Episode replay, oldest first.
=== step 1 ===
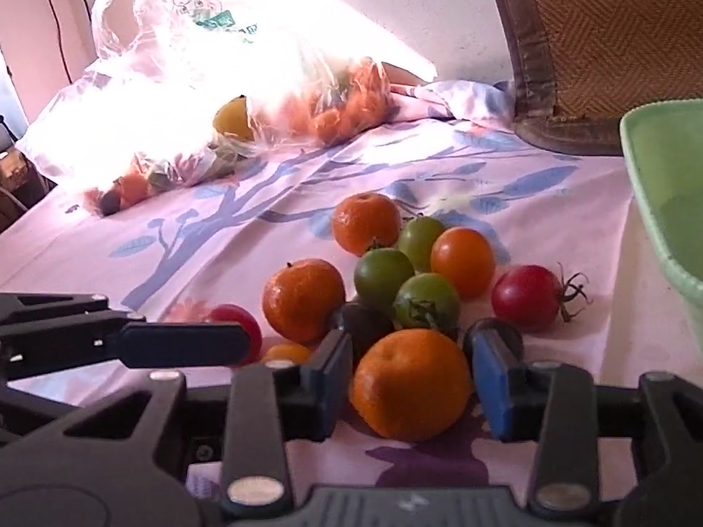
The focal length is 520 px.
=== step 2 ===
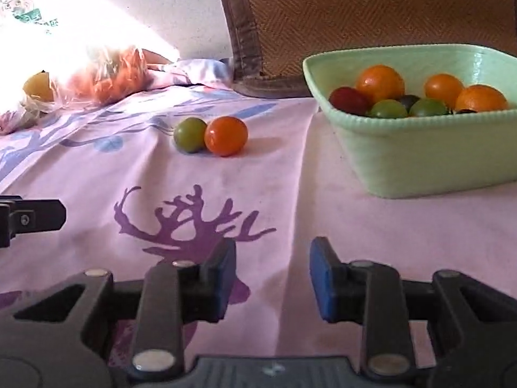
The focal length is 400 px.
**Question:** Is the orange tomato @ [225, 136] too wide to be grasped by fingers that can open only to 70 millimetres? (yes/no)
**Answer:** no

